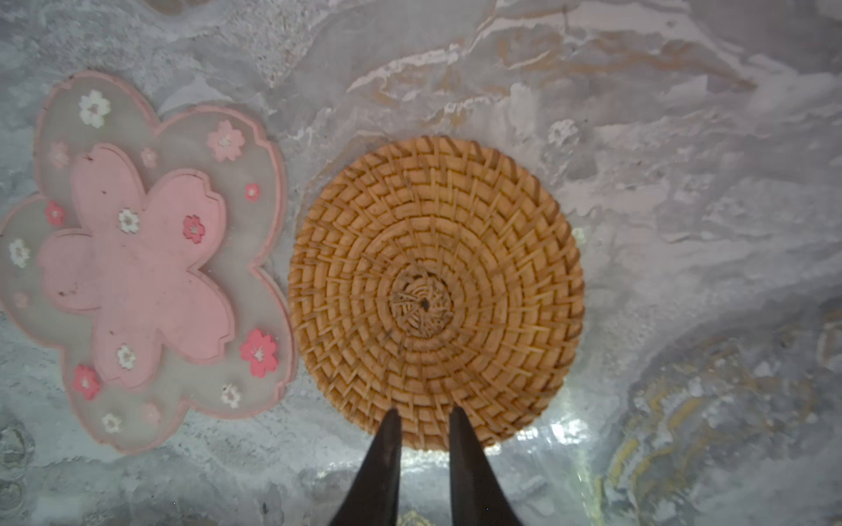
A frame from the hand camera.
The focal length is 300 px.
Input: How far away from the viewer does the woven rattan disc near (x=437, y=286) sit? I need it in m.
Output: ~0.107 meters
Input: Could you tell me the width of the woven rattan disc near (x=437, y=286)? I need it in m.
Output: ~0.106 meters
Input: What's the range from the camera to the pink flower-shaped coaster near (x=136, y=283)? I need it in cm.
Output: ~13.0 centimeters
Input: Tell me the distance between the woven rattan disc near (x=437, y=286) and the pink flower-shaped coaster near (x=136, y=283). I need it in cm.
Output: ~13.3 centimeters
